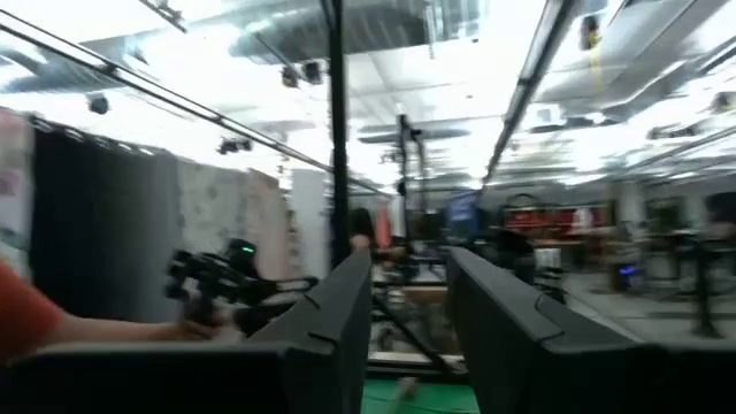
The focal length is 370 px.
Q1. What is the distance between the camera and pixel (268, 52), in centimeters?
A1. It's roughly 298.9 centimeters from the lens.

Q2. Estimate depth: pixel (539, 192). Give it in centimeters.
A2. Pixel (539, 192) sits about 495.3 centimeters away.

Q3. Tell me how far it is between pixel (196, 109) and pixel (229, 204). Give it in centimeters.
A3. I get 121.4 centimeters.

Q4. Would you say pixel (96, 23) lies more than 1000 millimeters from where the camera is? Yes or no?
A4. yes

